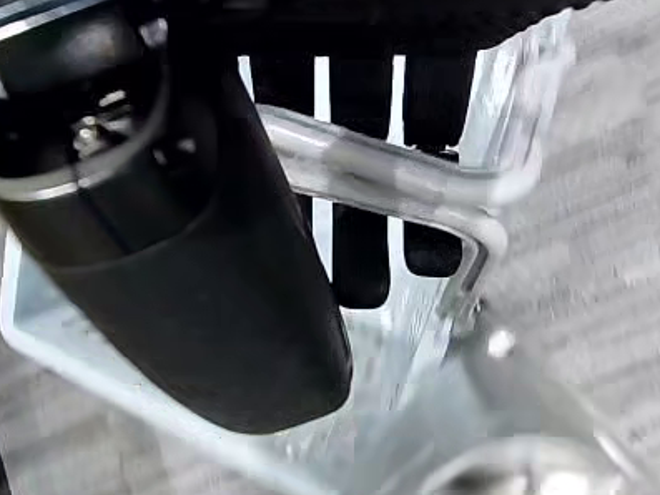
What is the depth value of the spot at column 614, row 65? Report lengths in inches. Around 23.1 in
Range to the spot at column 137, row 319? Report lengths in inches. Around 2.6 in
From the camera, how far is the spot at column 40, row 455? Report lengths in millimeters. Around 695 mm
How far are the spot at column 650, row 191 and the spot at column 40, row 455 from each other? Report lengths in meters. Around 0.840 m
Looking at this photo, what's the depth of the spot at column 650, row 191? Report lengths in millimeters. Around 570 mm
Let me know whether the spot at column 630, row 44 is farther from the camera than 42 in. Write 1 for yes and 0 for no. 0
